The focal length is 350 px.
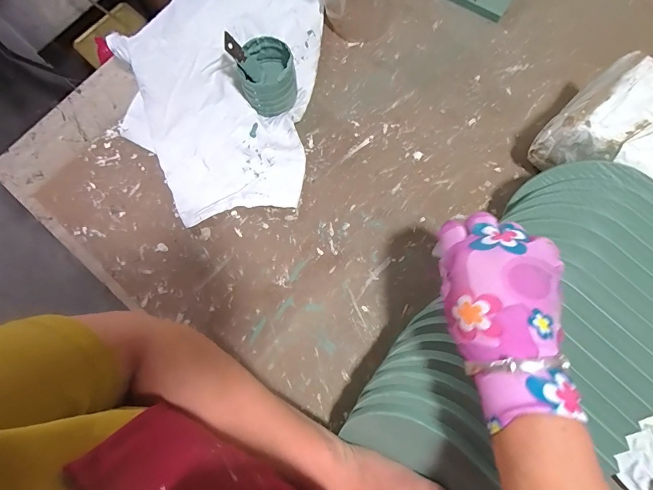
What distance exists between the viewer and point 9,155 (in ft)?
1.516

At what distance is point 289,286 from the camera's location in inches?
16.00

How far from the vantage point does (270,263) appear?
0.412m

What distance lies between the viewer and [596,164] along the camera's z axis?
0.332 metres

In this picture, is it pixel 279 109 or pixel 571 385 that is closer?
pixel 571 385

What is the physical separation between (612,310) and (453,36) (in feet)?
1.254

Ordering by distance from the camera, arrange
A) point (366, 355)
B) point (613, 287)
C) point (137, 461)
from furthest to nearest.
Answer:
1. point (366, 355)
2. point (613, 287)
3. point (137, 461)

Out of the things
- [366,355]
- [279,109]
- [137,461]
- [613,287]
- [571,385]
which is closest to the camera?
[137,461]

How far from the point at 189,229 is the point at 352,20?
1.105 ft

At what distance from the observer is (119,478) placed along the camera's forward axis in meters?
0.171

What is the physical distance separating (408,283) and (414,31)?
339 millimetres

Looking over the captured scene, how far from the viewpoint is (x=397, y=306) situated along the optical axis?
1.312 feet

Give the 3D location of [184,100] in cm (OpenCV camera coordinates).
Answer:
(-18.2, -18.6, 44.5)

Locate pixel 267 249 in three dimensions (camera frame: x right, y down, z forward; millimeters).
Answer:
(-71, 5, 417)

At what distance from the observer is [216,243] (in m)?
0.419

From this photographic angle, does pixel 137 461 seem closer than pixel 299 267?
Yes

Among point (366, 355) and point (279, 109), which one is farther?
point (279, 109)

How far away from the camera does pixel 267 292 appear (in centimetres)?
40.6

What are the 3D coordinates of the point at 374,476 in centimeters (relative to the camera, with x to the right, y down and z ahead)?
(4.2, 20.1, 30.1)

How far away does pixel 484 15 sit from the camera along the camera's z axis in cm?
46.5

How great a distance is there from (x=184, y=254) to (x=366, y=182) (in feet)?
0.782

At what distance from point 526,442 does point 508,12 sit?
51.6 centimetres

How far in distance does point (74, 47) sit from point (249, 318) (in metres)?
1.552
